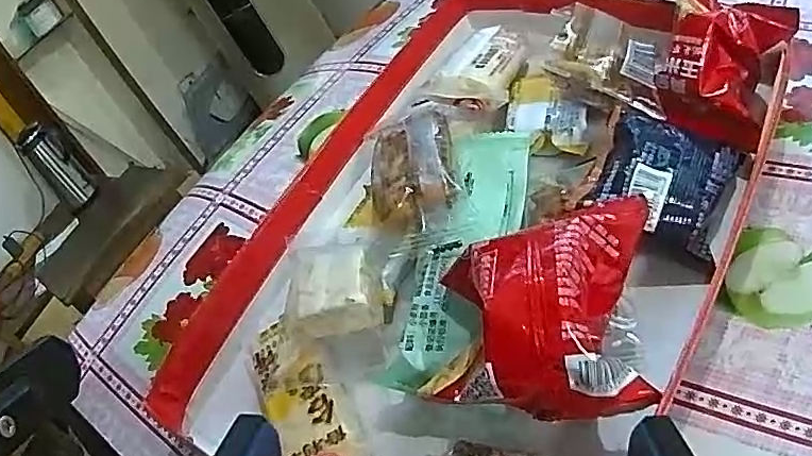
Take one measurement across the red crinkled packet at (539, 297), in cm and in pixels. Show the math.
Real span ≈ 5.7 cm
Endpoints: (535, 226), (547, 419)
Span in pixels = √((547 - 535)² + (419 - 226)²) = 193 px
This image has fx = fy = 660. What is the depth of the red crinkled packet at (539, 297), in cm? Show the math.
Depth = focal length · real span / span in pixels = 660 · 5.7 / 193 = 19.5 cm
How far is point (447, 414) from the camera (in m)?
0.235
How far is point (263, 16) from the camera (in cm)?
186.4
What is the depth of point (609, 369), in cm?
17.9
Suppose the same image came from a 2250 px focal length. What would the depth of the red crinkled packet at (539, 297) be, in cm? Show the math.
Depth = focal length · real span / span in pixels = 2250 · 5.7 / 193 = 66.5 cm
